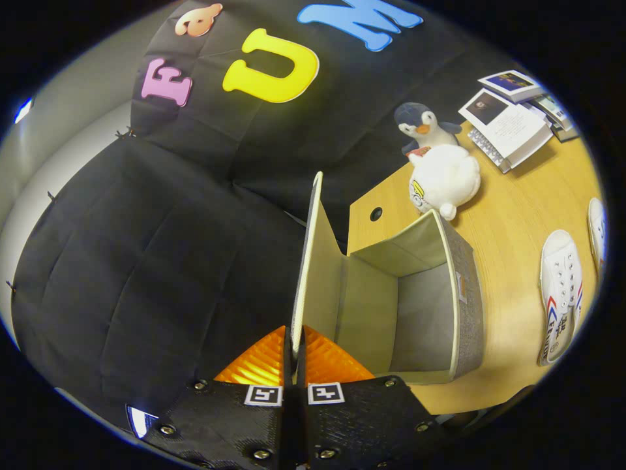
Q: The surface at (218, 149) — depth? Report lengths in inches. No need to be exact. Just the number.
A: 31
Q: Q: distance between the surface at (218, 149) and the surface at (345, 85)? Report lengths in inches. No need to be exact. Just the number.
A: 23
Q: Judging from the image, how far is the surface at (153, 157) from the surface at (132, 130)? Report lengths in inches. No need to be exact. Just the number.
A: 12
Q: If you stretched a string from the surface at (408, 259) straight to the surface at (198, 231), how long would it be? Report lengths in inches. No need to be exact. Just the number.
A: 29
